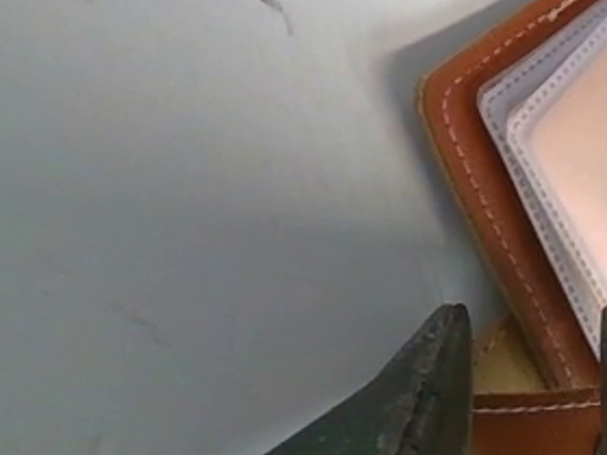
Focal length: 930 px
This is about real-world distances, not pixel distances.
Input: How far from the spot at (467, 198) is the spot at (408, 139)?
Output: 1.3 cm.
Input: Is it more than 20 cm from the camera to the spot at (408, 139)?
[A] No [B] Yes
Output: A
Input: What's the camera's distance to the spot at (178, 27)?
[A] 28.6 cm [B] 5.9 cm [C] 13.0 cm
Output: C
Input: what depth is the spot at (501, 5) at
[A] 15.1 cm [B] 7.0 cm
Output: A
